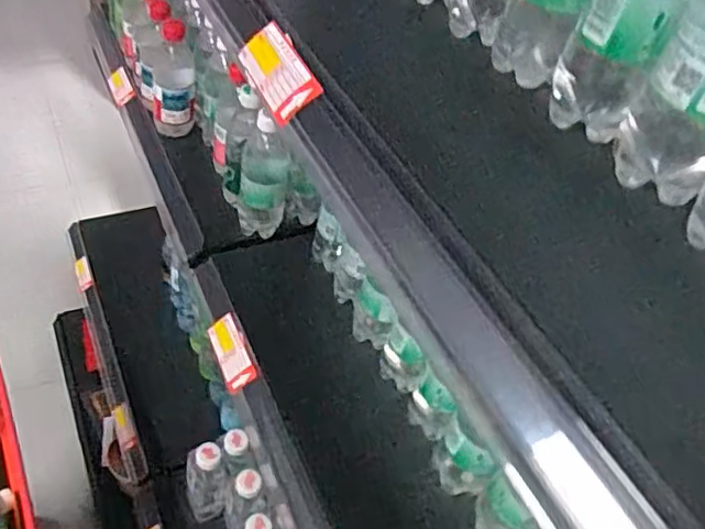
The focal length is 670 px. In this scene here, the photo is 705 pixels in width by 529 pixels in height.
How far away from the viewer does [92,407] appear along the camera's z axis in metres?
1.607

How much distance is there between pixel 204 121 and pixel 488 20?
1.958ft

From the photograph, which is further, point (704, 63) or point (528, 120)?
point (528, 120)

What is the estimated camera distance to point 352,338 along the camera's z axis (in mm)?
812

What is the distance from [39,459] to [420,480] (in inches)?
58.97

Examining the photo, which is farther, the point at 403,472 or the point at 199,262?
the point at 199,262

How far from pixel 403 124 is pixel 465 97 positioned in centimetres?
5.8

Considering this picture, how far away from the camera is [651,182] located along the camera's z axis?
422 mm

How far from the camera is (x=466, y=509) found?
68.9cm

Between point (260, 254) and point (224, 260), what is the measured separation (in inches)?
1.82

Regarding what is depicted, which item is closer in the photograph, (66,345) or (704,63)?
(704,63)

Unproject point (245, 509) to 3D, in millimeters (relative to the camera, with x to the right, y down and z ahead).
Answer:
(-173, 386, 1090)

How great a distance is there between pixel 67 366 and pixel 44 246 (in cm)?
52.8

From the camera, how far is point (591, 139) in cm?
45.5

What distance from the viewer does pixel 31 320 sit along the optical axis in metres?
2.055

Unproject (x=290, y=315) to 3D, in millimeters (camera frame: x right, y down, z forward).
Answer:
(-78, 61, 835)

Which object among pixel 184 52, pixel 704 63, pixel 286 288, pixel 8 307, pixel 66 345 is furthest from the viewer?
pixel 8 307

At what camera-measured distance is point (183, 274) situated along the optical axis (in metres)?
1.360

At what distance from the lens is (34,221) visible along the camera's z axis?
6.912 ft

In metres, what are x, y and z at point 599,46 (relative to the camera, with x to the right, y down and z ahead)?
(0.143, -0.129, 0.411)

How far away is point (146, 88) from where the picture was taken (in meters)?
0.994

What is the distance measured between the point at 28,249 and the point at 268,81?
6.344 feet

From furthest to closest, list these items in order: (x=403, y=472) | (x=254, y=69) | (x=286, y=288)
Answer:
(x=286, y=288), (x=403, y=472), (x=254, y=69)
